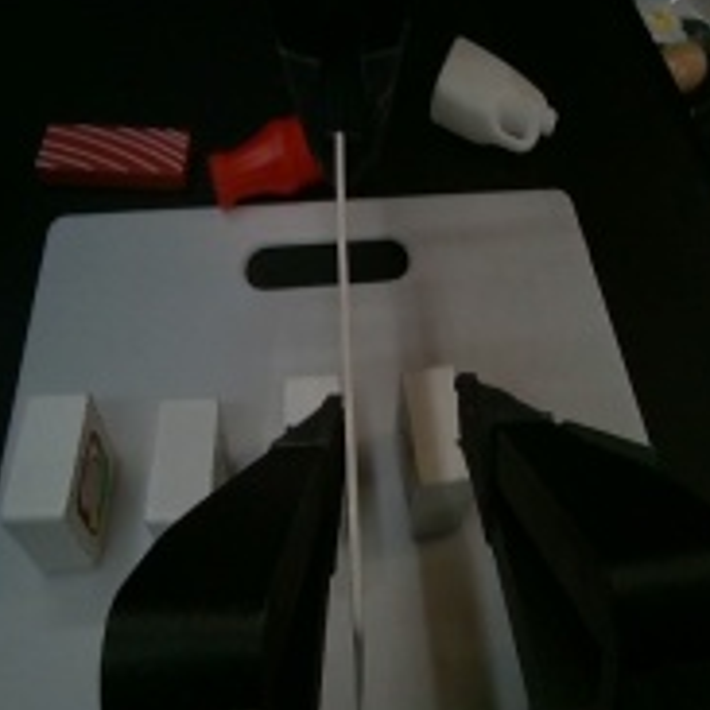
Need depth of the point at (x=486, y=87) from the camera.
~359 mm.
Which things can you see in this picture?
A white board with a cut-out handle, several pale blocks, a thin pale stick, a red striped block, a bright red object, a white bottle-like object and black gripper fingers.
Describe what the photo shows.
In a dim scene, two black gripper fingers reach over a white cutting board holding pale blocks, with a thin stick running down the middle and red and white objects lying on the dark surface beyond.
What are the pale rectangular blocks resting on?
A white cutting board
How far is the point at (x=265, y=164) located from pixel (x=265, y=157)?
~3 mm.
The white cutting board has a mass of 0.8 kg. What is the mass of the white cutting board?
0.8 kg
depth from camera for the point at (x=265, y=164)
~332 mm.
